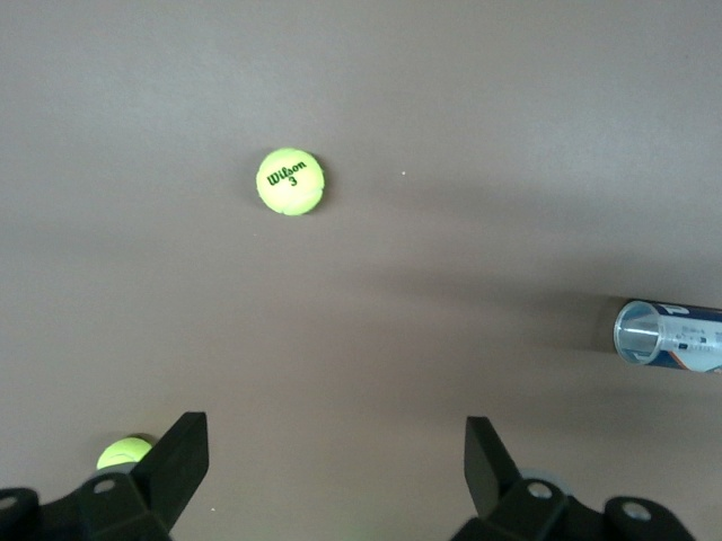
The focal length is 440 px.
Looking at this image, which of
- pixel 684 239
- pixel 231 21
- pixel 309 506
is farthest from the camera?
pixel 309 506

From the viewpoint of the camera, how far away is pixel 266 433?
58.3 cm

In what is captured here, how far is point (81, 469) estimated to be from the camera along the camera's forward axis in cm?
59.3

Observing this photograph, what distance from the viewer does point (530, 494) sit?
0.346 ft

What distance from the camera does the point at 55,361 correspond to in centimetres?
54.6

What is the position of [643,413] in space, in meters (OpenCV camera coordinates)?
(0.380, 0.188, 0.590)

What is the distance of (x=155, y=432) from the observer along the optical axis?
1.900 ft

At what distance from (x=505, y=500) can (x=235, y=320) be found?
0.472 m

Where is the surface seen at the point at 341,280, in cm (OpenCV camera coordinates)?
(-2.8, 0.6, 52.5)

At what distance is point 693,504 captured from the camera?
2.080ft

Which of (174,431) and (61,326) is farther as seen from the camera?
(61,326)

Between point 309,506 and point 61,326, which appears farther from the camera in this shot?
point 309,506

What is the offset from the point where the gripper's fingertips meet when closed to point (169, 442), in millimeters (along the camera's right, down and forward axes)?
(-47, -13, -37)

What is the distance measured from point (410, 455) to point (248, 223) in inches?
14.84

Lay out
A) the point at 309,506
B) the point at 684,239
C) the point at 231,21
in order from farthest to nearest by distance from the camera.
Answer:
the point at 309,506 > the point at 684,239 > the point at 231,21

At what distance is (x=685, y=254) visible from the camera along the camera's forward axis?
1.733ft

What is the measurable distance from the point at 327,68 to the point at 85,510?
0.454m

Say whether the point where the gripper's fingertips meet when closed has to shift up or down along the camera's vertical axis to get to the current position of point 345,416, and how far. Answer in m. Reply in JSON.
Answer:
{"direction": "down", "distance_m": 0.125}

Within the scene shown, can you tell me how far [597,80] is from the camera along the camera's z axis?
469mm

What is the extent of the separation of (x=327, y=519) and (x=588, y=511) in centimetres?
60.9

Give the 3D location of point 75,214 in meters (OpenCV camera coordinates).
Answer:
(-0.331, -0.069, 0.496)

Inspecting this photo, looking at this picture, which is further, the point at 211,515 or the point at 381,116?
the point at 211,515

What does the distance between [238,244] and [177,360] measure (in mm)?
174

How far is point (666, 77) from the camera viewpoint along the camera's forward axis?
1.543 ft

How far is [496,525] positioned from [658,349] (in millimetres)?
499

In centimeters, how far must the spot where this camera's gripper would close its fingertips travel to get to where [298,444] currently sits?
46.3

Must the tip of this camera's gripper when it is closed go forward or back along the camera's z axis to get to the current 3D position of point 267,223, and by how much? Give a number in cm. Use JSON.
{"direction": "forward", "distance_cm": 34.0}
